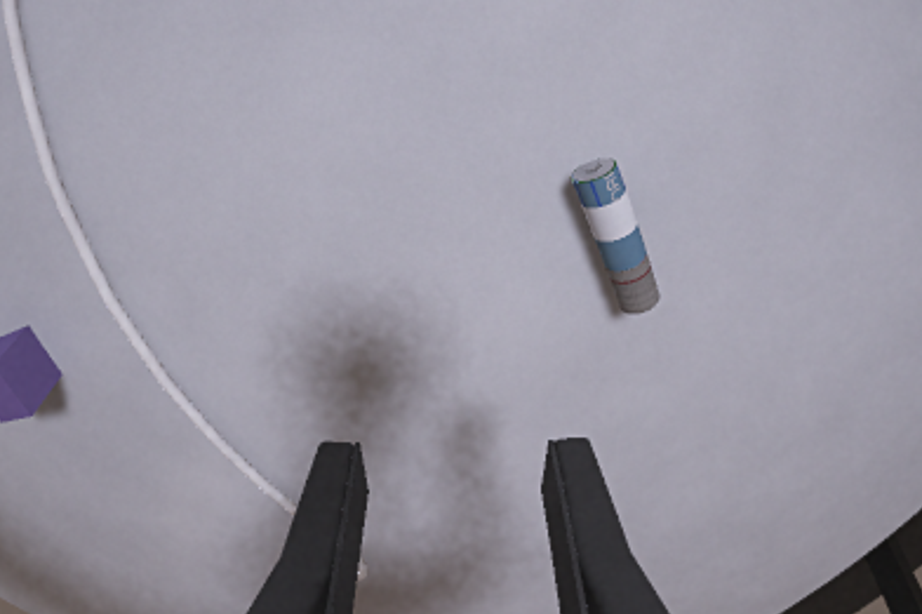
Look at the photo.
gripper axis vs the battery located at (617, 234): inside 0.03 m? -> No.
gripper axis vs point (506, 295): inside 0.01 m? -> No.
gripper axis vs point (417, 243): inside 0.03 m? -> Yes.
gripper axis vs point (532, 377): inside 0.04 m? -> No.
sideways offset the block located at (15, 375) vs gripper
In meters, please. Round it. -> 0.18 to the left
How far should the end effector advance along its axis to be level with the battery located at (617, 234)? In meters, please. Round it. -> 0.07
